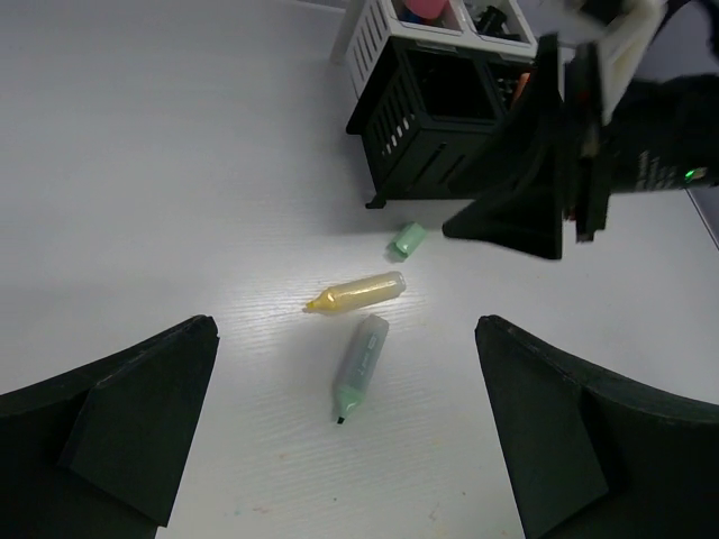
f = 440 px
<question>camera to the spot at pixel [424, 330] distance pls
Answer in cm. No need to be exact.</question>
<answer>About 43 cm.</answer>
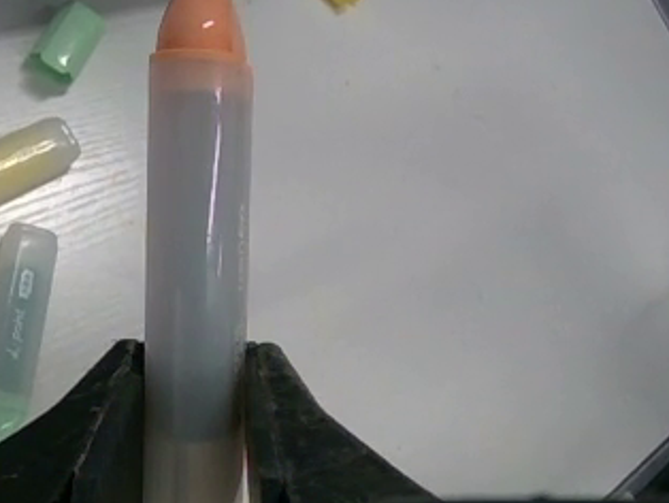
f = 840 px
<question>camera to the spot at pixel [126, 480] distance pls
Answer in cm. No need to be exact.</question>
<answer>About 8 cm.</answer>
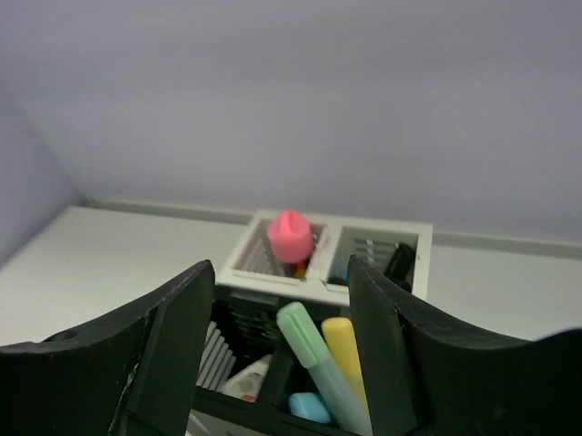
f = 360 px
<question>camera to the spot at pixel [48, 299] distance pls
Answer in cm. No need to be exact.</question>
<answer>About 56 cm.</answer>
